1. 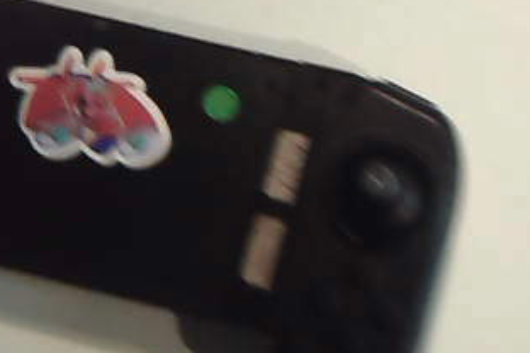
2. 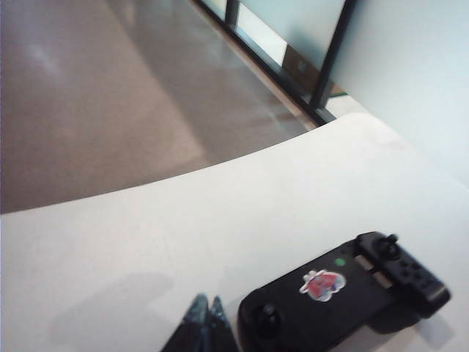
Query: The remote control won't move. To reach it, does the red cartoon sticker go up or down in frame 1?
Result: Down
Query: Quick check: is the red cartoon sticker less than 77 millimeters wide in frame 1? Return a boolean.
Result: True
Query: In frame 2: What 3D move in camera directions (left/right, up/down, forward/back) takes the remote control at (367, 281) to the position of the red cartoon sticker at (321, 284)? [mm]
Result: 51 millimeters to the left, 0 millimeters down, 7 millimeters back
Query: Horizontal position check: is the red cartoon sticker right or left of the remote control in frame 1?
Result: Left
